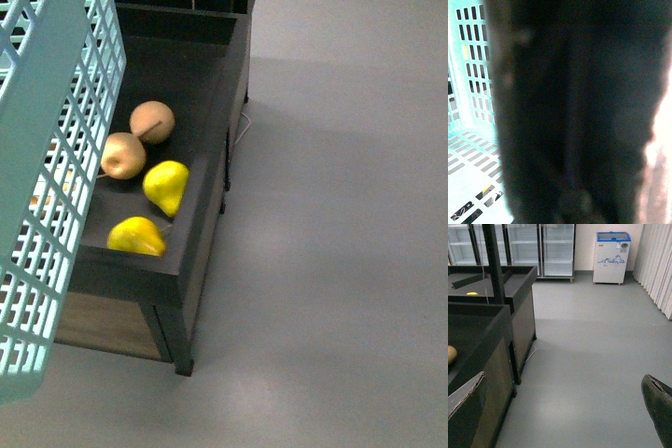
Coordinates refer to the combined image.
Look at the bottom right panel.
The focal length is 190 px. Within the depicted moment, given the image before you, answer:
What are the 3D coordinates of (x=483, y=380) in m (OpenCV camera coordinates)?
(-0.038, 0.022, 0.092)

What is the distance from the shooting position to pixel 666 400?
83mm

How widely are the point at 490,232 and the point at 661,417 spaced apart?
103.0 centimetres

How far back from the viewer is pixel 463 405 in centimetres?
7.3

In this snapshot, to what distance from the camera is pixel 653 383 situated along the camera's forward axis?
9.3 cm

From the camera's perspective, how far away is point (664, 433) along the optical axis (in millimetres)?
85

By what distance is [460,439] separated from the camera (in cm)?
7.3

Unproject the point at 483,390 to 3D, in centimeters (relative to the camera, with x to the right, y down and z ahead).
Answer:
(-3.9, 2.8, 9.2)

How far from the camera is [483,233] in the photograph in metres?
0.89

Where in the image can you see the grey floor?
(587,363)

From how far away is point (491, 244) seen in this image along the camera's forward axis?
91.2 centimetres

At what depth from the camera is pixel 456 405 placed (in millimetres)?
70
